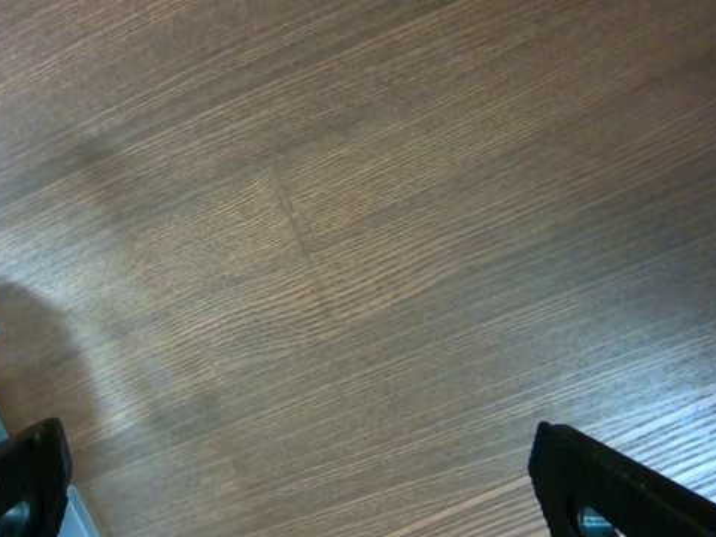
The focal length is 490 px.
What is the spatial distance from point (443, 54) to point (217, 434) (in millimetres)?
256

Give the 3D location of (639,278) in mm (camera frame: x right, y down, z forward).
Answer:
(156, 5, 285)

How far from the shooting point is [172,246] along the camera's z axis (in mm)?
275

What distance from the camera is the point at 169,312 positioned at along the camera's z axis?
0.905 ft

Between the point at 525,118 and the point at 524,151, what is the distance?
0.061ft

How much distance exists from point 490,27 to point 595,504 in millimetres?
268

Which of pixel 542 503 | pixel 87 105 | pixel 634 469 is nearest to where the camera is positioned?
pixel 634 469

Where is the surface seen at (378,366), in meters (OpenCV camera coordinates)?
(0.011, 0.056, 0.281)

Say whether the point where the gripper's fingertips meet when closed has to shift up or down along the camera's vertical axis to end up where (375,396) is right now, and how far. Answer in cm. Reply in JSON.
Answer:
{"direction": "down", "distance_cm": 3.9}

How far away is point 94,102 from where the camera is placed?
0.272 meters

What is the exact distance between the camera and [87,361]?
0.900 ft

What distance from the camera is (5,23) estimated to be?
270mm

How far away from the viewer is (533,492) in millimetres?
285

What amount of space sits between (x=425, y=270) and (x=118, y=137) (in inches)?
7.72

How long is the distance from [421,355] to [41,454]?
0.729 ft

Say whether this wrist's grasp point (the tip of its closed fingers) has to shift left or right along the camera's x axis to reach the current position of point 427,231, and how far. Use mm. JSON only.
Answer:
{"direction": "right", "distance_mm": 48}

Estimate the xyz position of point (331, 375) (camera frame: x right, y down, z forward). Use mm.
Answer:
(-16, 62, 280)

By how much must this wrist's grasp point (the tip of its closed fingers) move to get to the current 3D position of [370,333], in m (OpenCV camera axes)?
(0.016, 0.003, 0.186)

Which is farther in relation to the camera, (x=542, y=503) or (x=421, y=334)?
(x=421, y=334)

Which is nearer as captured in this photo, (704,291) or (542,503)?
(542,503)

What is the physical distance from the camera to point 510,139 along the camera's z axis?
0.924ft

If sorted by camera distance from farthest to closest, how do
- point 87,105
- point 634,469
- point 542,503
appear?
1. point 87,105
2. point 542,503
3. point 634,469

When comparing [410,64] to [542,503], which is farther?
[410,64]

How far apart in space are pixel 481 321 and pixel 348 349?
7.7cm

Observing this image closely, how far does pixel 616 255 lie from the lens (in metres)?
0.284

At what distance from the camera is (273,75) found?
0.907 ft

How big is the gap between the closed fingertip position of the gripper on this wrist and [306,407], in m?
0.192
